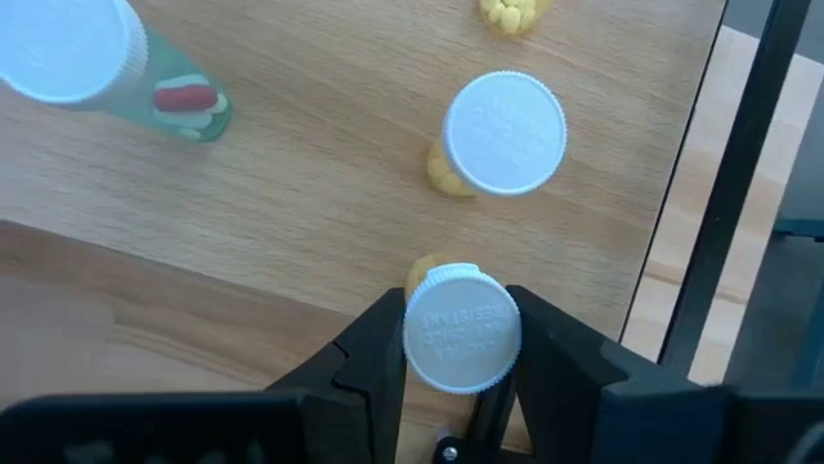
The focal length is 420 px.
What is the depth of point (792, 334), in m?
1.211
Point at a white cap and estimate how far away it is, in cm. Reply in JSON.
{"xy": [505, 124], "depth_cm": 8.8}
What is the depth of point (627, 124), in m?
0.154
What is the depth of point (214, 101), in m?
0.131
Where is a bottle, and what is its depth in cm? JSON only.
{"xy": [86, 59], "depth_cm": 7.9}
